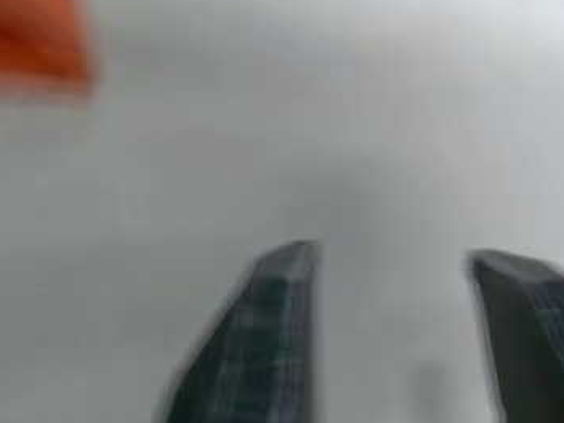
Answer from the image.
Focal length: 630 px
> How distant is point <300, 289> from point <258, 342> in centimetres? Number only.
1.0
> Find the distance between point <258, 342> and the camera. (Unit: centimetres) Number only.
7.0
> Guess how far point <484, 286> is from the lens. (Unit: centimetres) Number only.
8.5
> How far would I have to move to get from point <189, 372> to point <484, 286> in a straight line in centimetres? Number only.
4.1
